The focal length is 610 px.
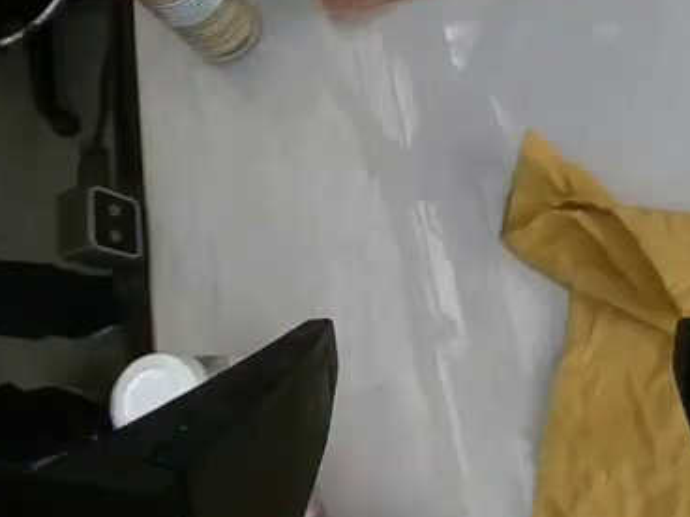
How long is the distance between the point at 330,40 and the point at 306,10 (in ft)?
0.112

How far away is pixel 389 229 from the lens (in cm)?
40.6

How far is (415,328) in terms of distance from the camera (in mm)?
388

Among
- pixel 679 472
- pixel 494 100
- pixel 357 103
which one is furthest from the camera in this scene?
pixel 357 103

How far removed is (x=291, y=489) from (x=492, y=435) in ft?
0.975

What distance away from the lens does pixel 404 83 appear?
1.391 ft

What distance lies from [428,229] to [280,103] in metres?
0.147

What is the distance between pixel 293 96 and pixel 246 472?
402mm

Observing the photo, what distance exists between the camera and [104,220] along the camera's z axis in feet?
1.397

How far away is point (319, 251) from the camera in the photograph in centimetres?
41.9

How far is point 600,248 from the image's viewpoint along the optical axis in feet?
1.094

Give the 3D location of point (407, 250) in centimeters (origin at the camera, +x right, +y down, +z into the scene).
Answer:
(4.2, -0.6, 39.9)

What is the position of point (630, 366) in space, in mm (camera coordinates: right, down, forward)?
(167, 64, 335)

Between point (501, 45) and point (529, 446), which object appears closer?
point (529, 446)

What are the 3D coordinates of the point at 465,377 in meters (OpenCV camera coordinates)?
(0.075, 0.073, 0.372)

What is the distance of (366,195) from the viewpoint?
416 millimetres

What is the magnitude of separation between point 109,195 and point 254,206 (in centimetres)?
9.2

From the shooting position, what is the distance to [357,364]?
0.396 m

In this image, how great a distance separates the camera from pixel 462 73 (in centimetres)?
41.2

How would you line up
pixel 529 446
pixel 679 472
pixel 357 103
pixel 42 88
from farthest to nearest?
pixel 42 88, pixel 357 103, pixel 529 446, pixel 679 472

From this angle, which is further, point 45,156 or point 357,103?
point 45,156

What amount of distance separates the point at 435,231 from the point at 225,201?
0.153 meters

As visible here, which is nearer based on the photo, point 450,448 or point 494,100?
point 450,448
